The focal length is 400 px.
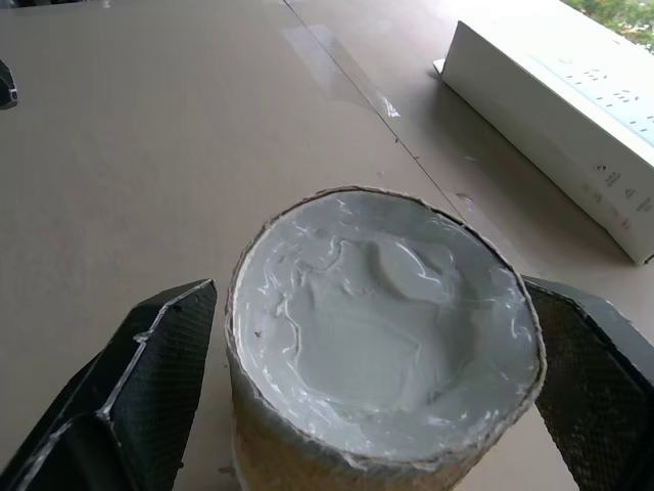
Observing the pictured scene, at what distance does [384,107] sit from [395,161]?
0.070 metres

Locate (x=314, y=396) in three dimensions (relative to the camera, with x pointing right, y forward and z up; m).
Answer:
(-0.001, 0.066, -0.025)

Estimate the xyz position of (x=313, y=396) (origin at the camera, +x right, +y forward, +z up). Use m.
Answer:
(-0.002, 0.066, -0.025)

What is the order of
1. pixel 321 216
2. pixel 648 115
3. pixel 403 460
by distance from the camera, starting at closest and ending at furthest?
pixel 403 460 → pixel 321 216 → pixel 648 115

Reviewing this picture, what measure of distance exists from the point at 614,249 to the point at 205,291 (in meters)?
0.287

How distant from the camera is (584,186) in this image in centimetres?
27.7

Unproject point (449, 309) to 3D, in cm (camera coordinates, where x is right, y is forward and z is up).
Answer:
(2.3, 7.4, -1.1)

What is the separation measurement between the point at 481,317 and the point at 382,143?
25.6 centimetres

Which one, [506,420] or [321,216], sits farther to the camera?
[321,216]

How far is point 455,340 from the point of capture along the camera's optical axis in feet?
0.232

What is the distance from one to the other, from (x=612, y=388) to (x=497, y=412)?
0.064 feet

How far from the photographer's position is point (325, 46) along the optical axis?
1.324ft

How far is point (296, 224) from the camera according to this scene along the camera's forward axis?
8.0 centimetres

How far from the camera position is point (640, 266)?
263mm

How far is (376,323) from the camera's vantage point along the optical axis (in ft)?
0.244

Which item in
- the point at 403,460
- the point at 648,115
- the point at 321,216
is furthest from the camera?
the point at 648,115

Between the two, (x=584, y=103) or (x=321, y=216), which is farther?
(x=584, y=103)

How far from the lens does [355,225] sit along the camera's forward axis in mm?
82

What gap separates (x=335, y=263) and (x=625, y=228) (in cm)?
26.6

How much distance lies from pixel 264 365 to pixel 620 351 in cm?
5.6

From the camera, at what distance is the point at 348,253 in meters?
0.080

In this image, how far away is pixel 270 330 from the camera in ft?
0.233
